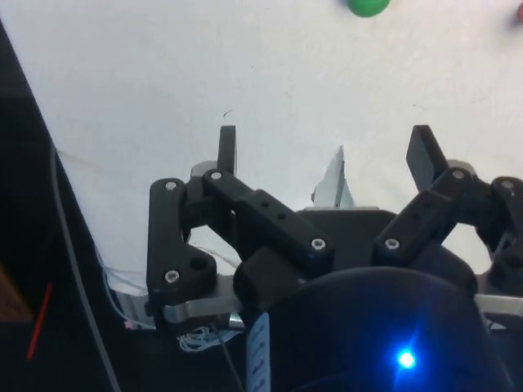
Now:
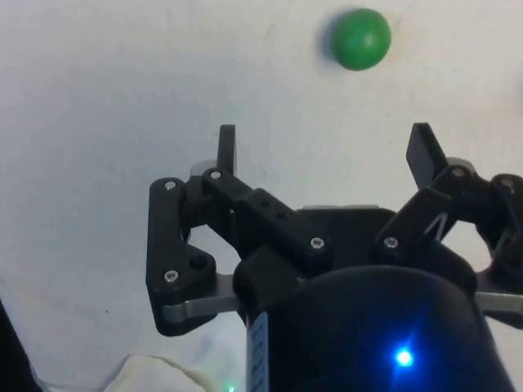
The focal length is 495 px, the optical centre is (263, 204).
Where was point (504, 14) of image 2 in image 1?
out of view
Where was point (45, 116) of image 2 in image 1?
[119, 54]
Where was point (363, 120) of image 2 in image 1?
[371, 54]
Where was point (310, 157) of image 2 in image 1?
[328, 84]
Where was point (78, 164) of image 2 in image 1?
[143, 92]
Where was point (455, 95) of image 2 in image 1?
[446, 32]
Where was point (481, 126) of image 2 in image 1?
[466, 58]
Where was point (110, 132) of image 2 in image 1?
[169, 66]
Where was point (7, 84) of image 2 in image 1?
[90, 29]
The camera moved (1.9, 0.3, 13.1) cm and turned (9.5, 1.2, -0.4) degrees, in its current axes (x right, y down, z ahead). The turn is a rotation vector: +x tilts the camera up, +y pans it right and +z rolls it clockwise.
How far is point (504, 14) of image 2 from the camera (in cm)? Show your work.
Same point in image 1: out of view, so can't triangulate
Depth by eye: about 37.8 cm
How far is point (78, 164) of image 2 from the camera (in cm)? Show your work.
Same point in image 1: (143, 92)
Lens distortion: small
Corrected for the turn = (143, 92) rotated by (-9.5, -1.2, 0.4) degrees = (135, 175)
Parallax in x = 135 - 78 = 57 px
Pixels from centre = 135 - 263 = -128 px
Depth = (focal length * move right - pixels from centre * move ahead) / parallax = (495 * 1.9 - (-128) * 13.1) / 57 = (940.5 - (-1676.8)) / 57 = 2617.3 / 57 = 45.9 cm
